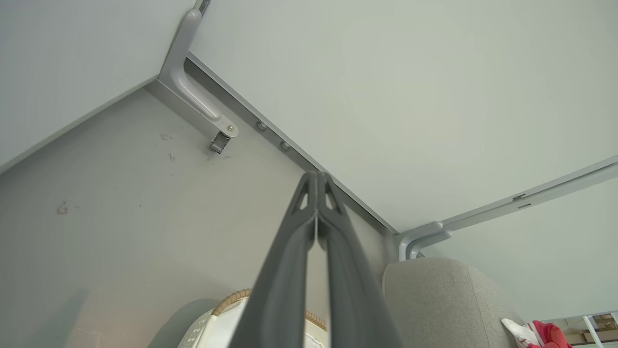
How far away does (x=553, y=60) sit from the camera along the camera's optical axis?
0.452m

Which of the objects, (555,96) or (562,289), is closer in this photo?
(555,96)

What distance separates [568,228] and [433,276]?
0.576 m

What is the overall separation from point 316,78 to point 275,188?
0.327m

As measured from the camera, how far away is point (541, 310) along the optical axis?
3.572 feet

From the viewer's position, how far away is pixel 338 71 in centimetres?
56.1

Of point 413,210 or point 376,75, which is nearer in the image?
point 376,75

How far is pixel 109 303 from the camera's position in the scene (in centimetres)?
35.3

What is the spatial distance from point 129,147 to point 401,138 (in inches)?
25.57

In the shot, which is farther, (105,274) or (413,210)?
(413,210)

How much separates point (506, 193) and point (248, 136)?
801 millimetres

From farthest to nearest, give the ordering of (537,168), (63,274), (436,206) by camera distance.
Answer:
1. (436,206)
2. (537,168)
3. (63,274)

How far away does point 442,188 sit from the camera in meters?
0.732

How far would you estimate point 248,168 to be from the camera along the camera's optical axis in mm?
665

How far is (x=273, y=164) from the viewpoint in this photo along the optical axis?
0.742 meters

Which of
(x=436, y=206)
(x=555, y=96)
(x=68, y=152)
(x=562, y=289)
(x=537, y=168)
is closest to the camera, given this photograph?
(x=68, y=152)

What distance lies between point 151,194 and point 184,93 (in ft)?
0.750

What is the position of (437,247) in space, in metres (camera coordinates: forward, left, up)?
(0.934, -0.512, -0.320)

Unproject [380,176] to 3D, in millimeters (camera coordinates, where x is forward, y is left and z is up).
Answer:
(750, -225, -31)

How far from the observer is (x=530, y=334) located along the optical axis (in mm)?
468

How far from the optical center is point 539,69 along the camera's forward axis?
1.540 ft

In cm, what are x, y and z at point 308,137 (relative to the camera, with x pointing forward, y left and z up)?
(70.5, 0.1, 8.8)

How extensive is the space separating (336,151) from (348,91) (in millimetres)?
192
